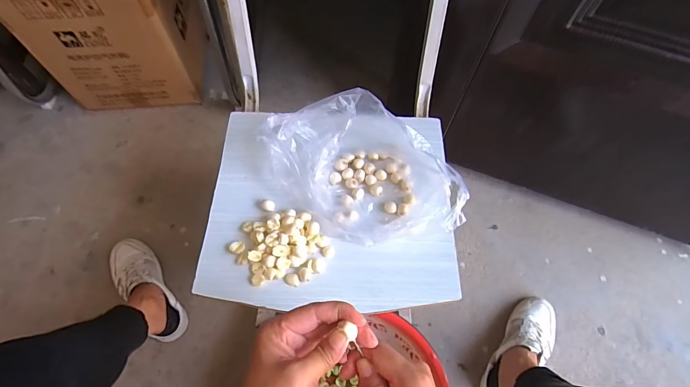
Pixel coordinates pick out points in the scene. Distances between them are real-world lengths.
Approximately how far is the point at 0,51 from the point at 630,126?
54.07 inches

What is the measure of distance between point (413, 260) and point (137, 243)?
626 mm

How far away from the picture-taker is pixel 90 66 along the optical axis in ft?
2.82

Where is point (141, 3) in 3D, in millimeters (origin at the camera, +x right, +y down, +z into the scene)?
(-405, -377, 728)

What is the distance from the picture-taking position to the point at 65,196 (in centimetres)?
90.7

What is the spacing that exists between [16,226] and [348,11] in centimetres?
98.3

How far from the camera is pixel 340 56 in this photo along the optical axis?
1076 mm

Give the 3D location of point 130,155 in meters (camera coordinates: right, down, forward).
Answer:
(-0.535, -0.096, 0.915)

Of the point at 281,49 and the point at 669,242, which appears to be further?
the point at 281,49

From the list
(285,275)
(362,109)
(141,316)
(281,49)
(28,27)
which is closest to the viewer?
(285,275)

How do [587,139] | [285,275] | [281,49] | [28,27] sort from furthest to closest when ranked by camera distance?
[281,49], [28,27], [587,139], [285,275]

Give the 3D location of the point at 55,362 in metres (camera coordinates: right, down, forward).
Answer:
(-0.310, 0.181, 0.391)

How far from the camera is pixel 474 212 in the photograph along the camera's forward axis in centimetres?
83.5

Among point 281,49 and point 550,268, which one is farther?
point 281,49

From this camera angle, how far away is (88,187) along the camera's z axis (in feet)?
2.98

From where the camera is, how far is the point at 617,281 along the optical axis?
80.0 centimetres

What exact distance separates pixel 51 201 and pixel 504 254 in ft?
3.59

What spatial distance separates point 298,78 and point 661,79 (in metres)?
0.84

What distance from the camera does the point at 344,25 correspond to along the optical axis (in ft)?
3.39

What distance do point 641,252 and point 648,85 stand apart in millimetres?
448

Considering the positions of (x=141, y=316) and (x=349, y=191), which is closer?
(x=349, y=191)

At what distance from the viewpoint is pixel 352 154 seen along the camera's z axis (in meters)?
0.53

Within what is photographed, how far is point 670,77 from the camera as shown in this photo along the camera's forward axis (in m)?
0.53
